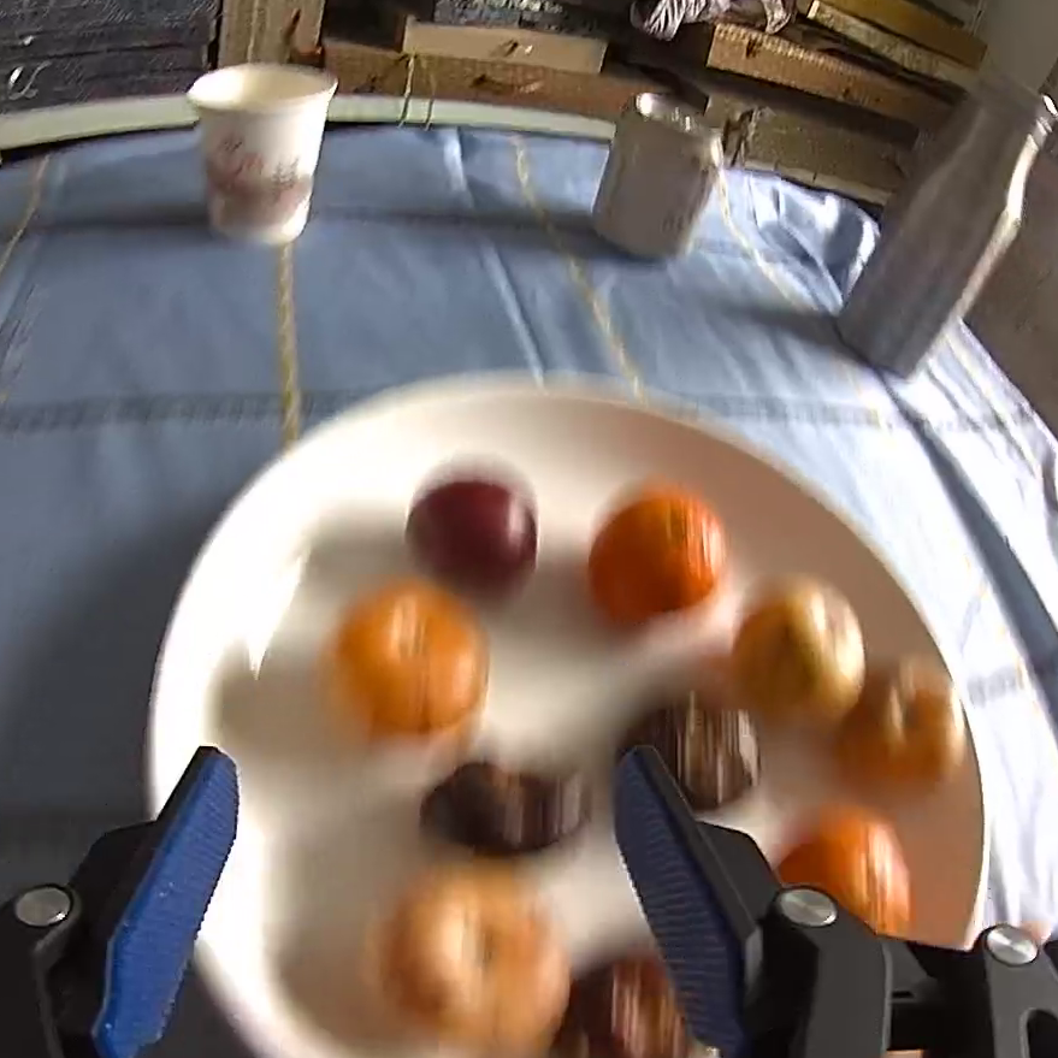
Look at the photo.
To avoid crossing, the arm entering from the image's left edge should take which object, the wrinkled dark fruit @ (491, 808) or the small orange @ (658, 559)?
the wrinkled dark fruit
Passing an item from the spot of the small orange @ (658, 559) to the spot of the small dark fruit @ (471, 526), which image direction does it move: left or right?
left
